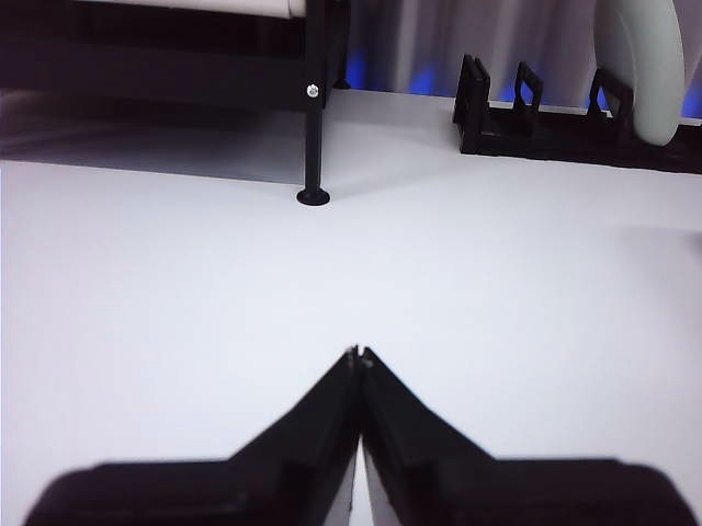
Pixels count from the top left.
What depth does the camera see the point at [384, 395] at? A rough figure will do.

10cm.

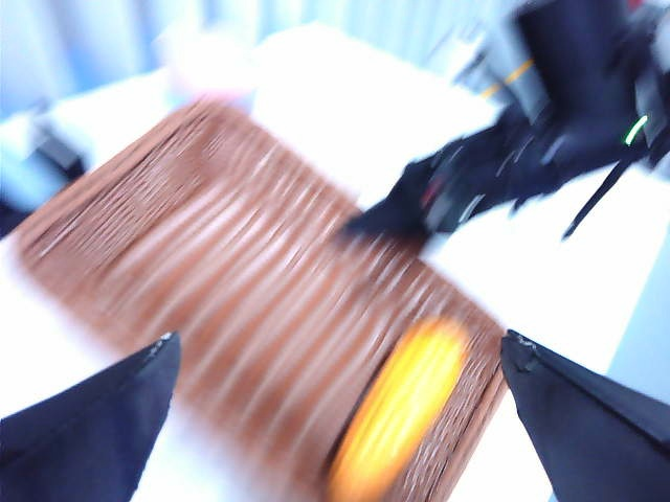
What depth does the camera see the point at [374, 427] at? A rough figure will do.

32cm.

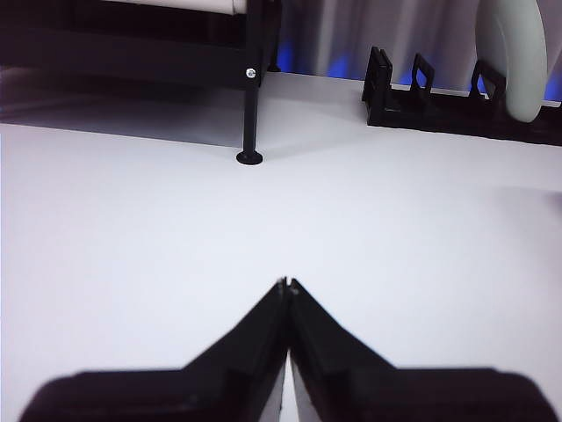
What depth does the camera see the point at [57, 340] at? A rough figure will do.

23cm.

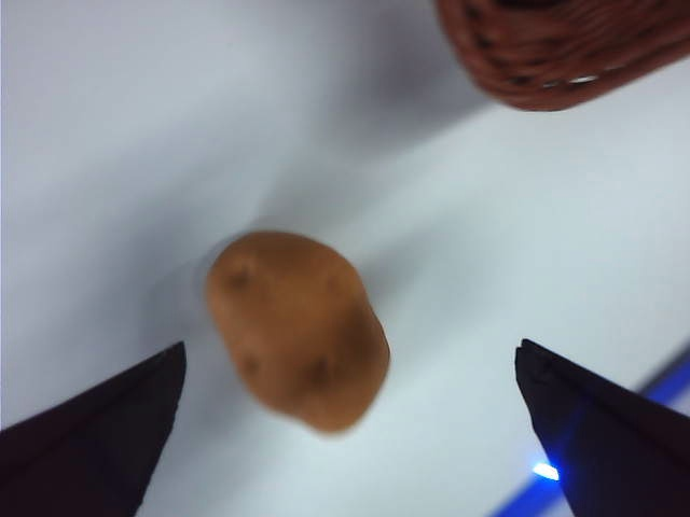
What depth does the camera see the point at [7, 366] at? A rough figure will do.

21cm.

